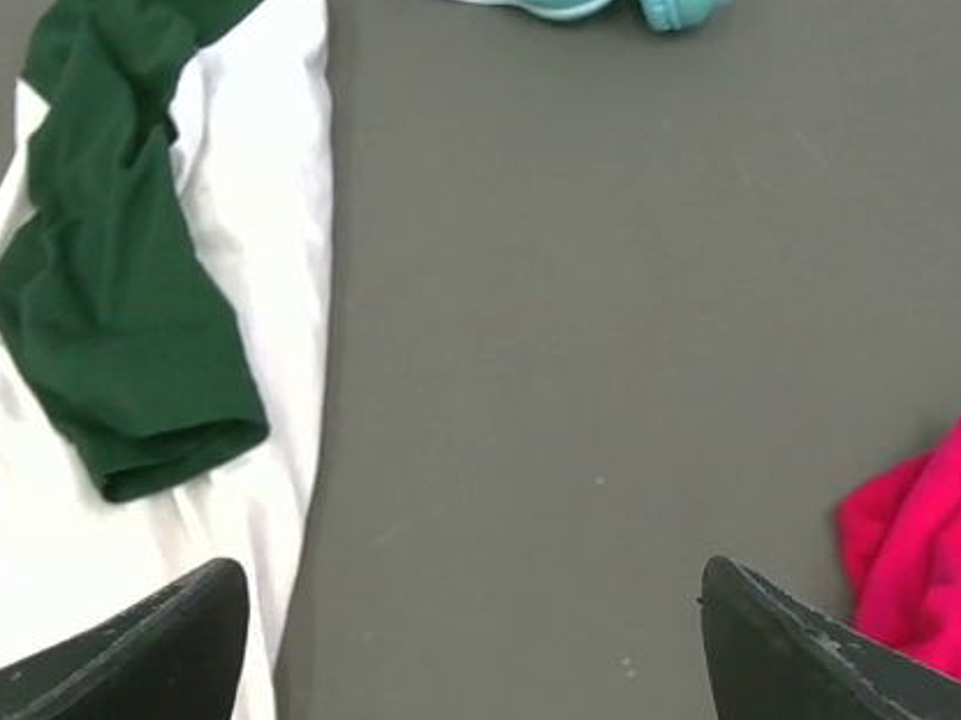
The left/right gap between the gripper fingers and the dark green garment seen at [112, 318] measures 16.4 centimeters to the left.
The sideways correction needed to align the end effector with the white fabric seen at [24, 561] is 18.7 centimeters to the left.
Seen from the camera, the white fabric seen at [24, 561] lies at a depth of 36.6 centimeters.
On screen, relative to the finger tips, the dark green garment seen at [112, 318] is higher.
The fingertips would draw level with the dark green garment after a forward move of 22.1 centimeters.
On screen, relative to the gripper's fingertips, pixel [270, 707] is lower.
